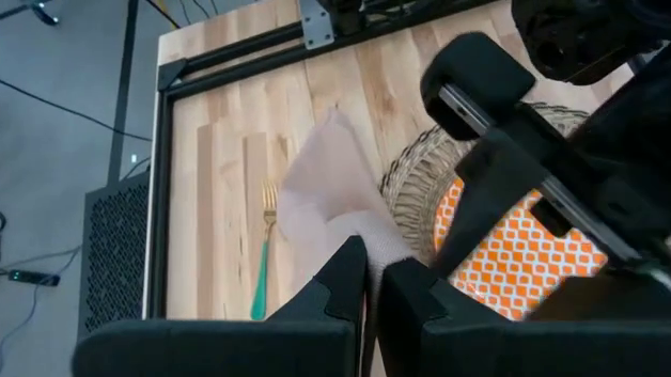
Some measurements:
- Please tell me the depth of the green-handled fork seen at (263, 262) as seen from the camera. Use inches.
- 20.0 inches
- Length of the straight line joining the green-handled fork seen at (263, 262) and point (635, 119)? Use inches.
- 17.9 inches
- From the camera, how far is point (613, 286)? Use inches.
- 5.5 inches
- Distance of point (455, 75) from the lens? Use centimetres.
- 14.7 centimetres
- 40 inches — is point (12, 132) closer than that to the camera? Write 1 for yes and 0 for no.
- 0
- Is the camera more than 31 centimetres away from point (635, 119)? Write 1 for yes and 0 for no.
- 0
